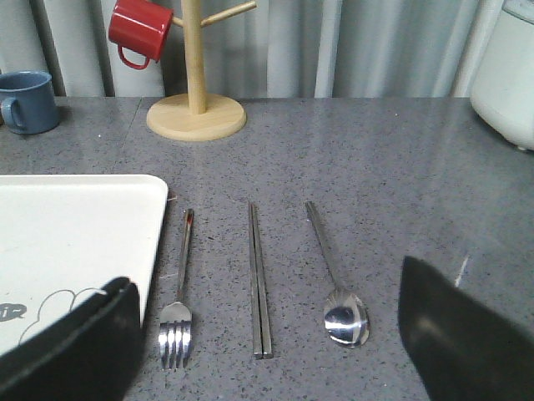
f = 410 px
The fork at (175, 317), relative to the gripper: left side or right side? Left
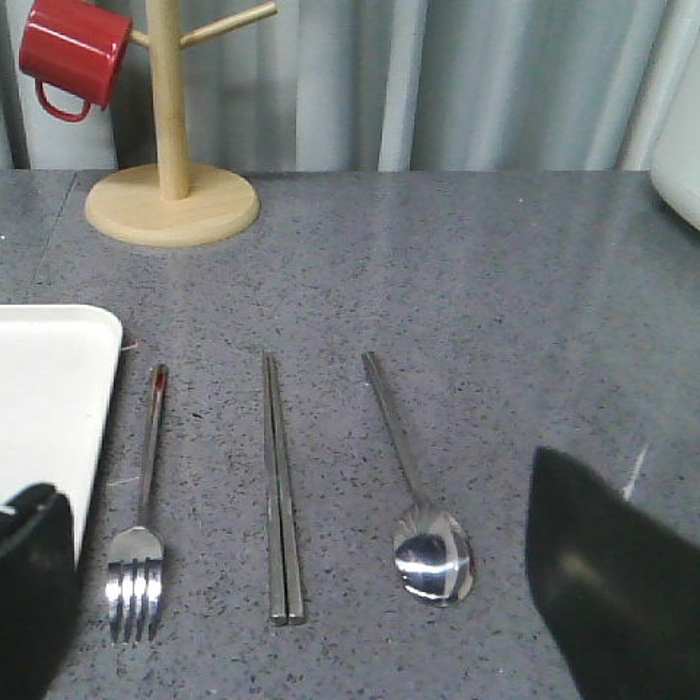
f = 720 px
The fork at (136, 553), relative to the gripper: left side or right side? Left
